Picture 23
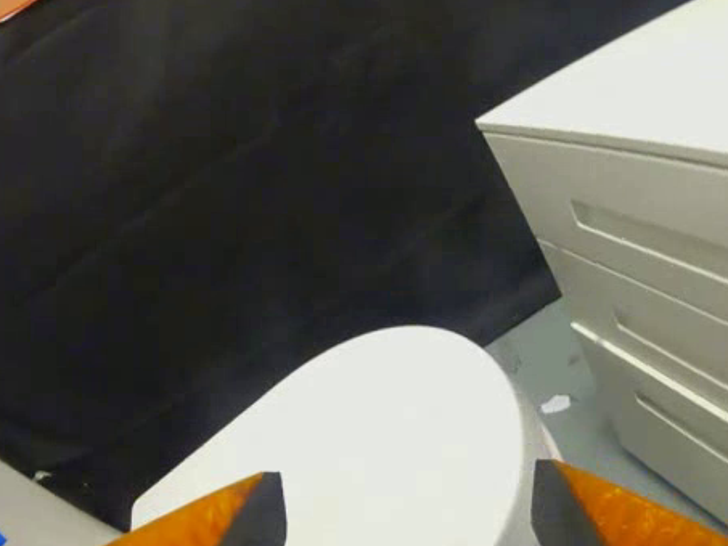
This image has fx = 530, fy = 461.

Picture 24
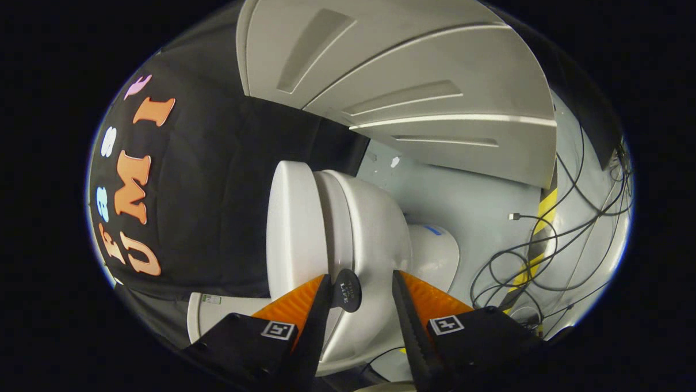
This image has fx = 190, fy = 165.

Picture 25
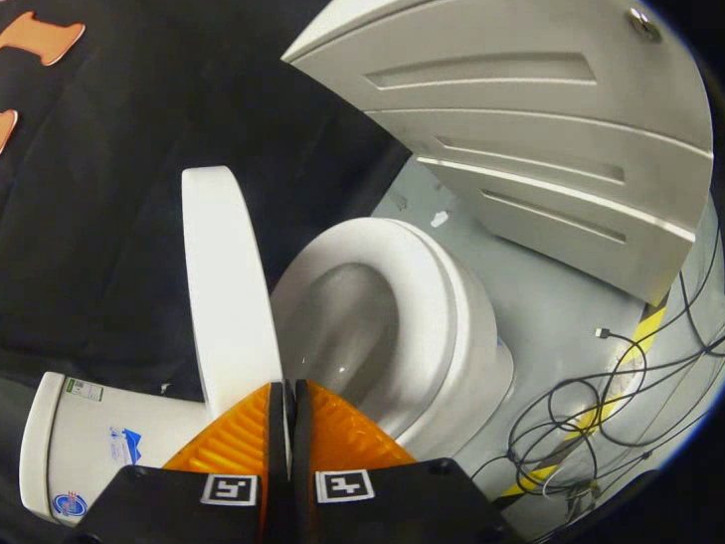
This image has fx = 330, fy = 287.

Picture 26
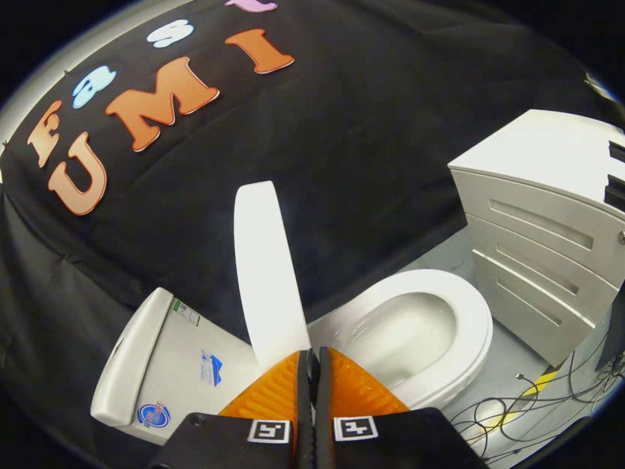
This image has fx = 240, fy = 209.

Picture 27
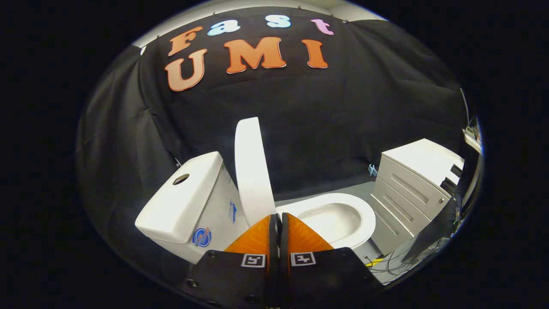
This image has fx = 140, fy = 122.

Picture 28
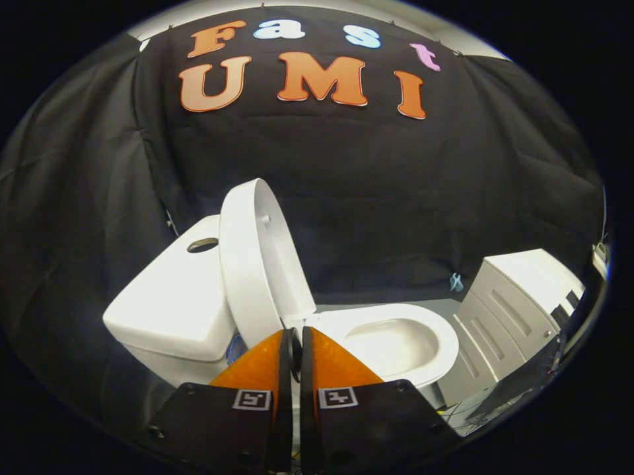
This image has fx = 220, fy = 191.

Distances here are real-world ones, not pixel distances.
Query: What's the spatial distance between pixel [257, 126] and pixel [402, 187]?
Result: 75.7 centimetres
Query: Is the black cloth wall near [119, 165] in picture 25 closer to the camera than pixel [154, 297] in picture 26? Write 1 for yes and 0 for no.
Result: 0
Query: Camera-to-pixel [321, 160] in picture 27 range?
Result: 114.3 centimetres
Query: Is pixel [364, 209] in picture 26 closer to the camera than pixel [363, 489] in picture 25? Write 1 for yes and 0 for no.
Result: 0
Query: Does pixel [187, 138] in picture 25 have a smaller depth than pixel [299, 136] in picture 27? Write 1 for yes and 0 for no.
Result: 1
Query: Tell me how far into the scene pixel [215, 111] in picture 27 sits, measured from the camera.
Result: 83.9 centimetres
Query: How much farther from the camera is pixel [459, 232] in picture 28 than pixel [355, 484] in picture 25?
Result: 105.0 centimetres
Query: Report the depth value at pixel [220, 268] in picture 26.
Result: 101.5 centimetres
